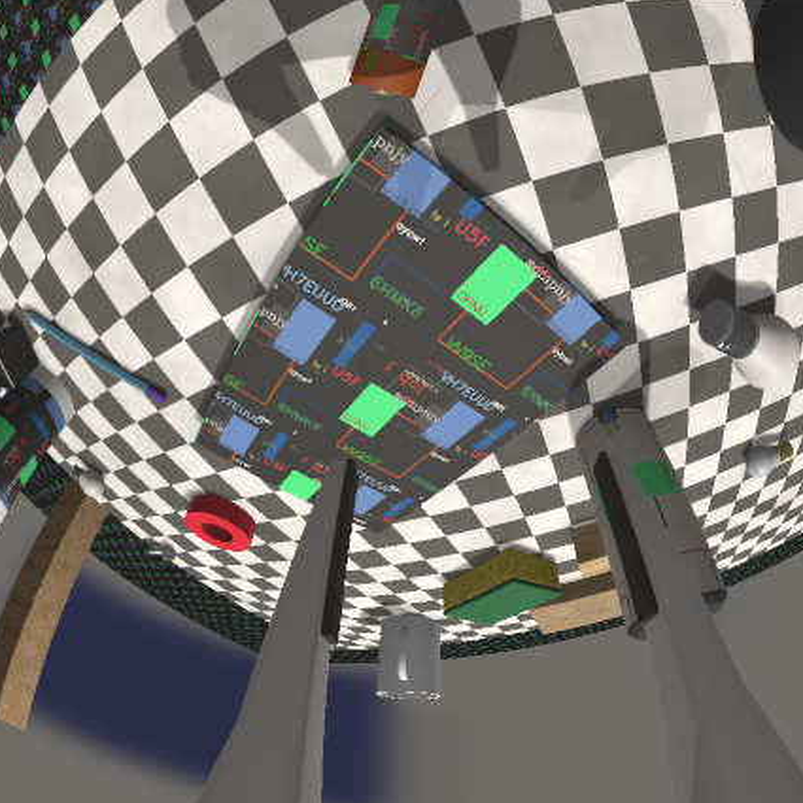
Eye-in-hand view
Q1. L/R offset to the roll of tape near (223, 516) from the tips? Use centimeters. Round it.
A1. 19 centimeters left

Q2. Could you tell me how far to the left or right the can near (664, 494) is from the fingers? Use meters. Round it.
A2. 0.10 meters right

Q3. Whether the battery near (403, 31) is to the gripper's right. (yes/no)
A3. No

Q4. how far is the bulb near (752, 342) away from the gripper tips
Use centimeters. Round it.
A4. 17 centimeters

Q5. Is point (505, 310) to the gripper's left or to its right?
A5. Right

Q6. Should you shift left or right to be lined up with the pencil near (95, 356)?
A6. Left

